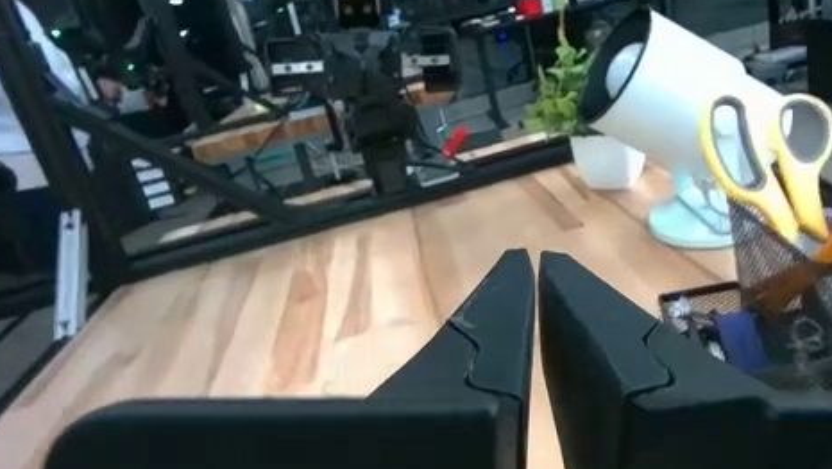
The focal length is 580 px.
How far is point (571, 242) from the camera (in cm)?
56.0
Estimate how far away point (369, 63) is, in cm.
54.9
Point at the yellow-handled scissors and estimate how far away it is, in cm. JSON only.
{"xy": [788, 203], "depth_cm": 32.3}
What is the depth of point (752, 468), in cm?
4.0
